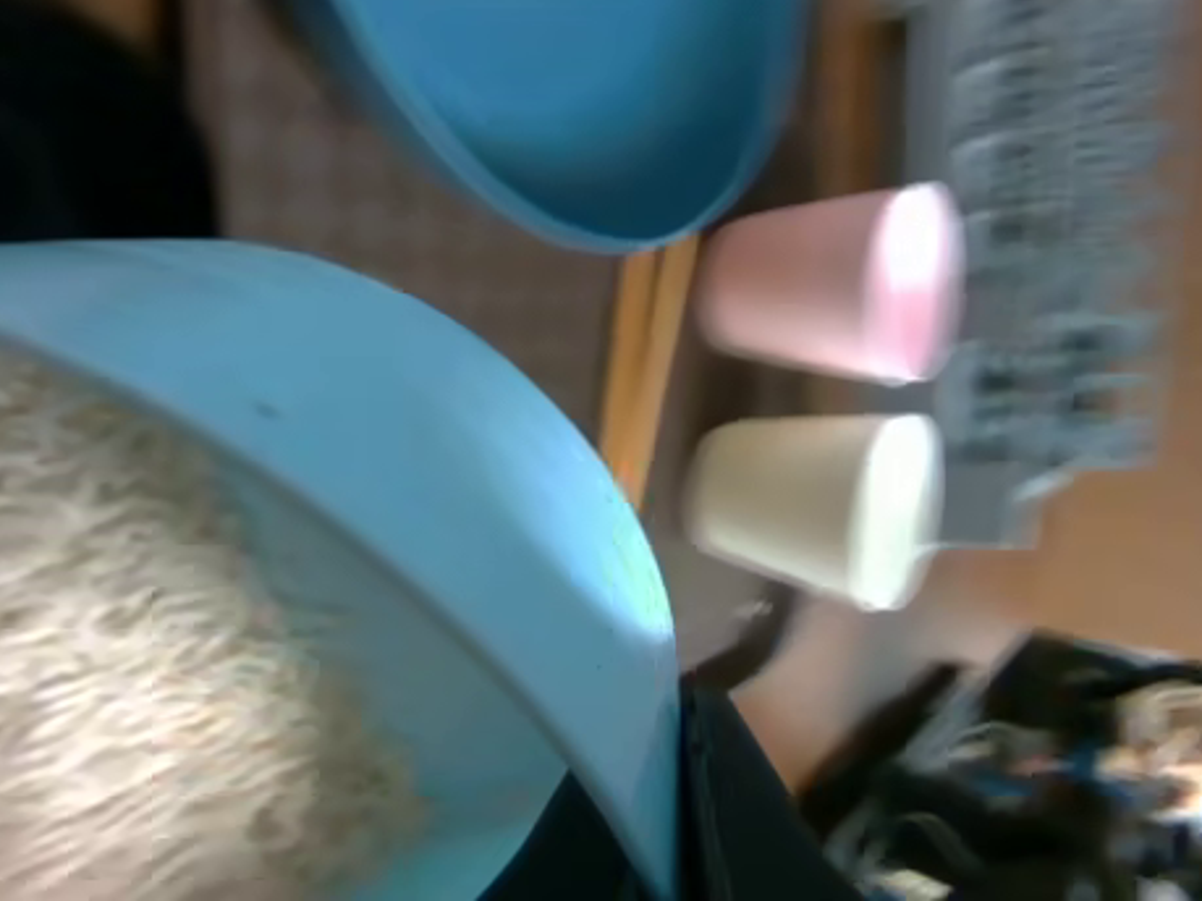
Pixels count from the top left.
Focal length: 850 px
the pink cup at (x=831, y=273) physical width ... 2.6 in
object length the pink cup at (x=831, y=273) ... 4.3 in
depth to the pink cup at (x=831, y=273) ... 12.2 in
